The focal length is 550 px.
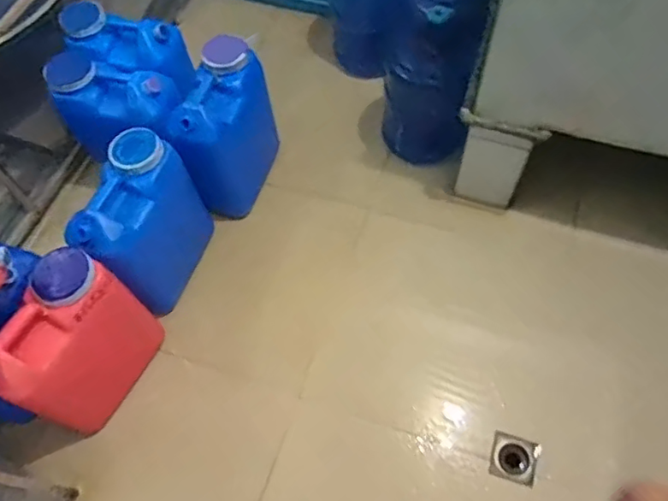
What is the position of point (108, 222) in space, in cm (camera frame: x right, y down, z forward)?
(-50.8, -6.3, 123.0)

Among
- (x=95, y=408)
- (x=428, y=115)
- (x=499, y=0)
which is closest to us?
(x=499, y=0)

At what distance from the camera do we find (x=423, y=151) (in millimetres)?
1632

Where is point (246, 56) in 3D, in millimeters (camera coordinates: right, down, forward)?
(-228, -507, 1429)

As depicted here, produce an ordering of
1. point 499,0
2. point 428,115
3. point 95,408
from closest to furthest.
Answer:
point 499,0
point 95,408
point 428,115

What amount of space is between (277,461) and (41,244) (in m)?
0.96

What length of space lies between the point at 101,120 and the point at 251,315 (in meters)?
0.66

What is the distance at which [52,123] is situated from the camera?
1.71m

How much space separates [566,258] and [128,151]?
1270 mm

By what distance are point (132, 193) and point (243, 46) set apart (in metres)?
0.48

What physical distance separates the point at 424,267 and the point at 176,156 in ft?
2.92

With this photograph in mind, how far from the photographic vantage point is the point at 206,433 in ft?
4.67

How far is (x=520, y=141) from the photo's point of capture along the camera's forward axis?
52.92 inches

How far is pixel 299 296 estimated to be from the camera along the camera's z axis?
64.12 inches

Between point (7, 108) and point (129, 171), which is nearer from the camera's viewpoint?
point (129, 171)

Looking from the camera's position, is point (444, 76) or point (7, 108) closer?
point (444, 76)

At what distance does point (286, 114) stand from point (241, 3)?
72.9cm

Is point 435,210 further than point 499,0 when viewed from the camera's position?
Yes

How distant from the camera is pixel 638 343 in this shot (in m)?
1.70

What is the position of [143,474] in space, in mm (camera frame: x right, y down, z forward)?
(-474, 558, 1358)

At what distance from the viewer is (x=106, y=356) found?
1.30m

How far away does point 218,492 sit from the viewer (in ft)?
4.55

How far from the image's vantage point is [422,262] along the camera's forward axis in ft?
5.96
